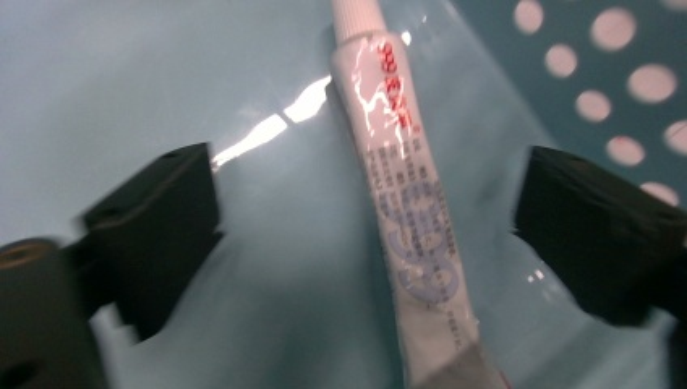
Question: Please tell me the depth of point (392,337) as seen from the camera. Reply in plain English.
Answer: Along the camera's viewing axis, point (392,337) is 108 mm out.

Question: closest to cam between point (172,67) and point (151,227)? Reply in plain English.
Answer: Weighing point (172,67) against point (151,227) for camera distance, the nearer is point (151,227).

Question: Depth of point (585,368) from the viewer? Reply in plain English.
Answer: Point (585,368) is at a depth of 111 mm.

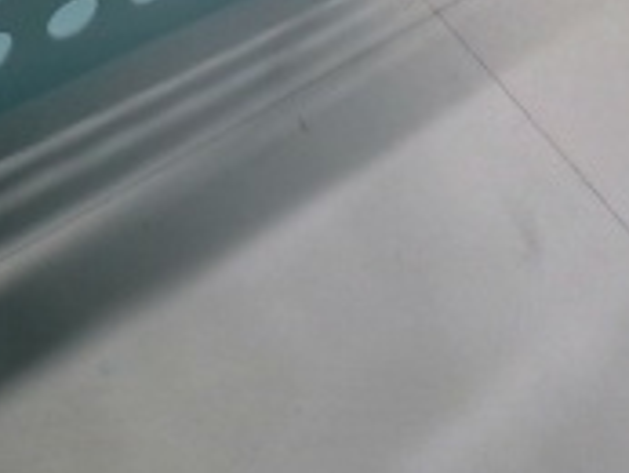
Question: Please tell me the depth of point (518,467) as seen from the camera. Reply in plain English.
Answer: Along the camera's viewing axis, point (518,467) is 135 mm out.

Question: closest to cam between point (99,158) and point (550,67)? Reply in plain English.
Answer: Weighing point (99,158) against point (550,67) for camera distance, the nearer is point (99,158).

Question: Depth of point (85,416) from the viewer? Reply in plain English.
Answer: Point (85,416) is at a depth of 117 mm.

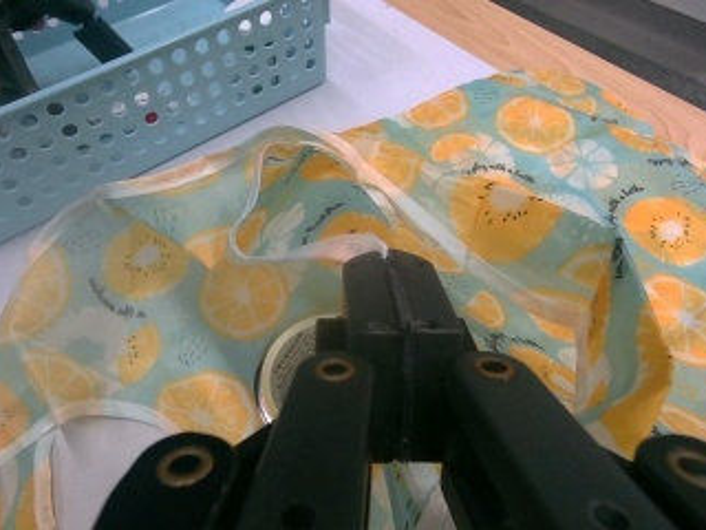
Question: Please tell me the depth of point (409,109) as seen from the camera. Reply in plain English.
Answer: Along the camera's viewing axis, point (409,109) is 348 mm out.

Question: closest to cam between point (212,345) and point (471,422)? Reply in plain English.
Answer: Weighing point (212,345) against point (471,422) for camera distance, the nearer is point (471,422).

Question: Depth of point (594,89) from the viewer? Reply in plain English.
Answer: Point (594,89) is at a depth of 373 mm.

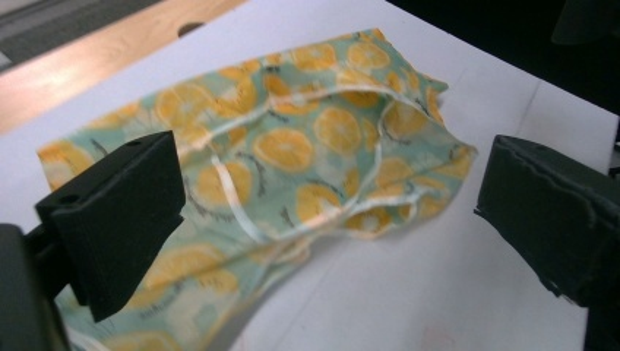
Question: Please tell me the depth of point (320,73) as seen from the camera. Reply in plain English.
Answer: Along the camera's viewing axis, point (320,73) is 301 mm out.

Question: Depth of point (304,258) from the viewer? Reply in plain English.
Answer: Point (304,258) is at a depth of 258 mm.

